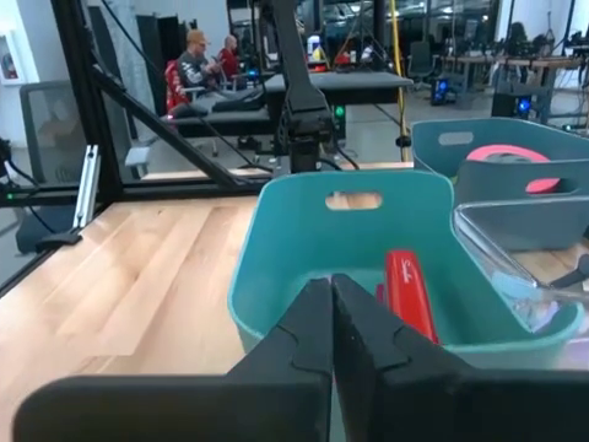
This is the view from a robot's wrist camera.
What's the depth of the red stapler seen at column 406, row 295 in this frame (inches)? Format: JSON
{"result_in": 12.3}
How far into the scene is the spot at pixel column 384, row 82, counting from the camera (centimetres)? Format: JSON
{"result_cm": 114.0}
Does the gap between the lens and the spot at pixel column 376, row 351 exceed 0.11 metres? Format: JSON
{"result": false}
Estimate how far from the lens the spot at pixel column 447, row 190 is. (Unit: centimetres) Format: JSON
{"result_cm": 38.8}
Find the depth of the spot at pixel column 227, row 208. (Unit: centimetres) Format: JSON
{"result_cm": 67.2}
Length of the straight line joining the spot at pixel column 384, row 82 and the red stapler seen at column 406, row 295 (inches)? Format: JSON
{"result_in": 37.8}
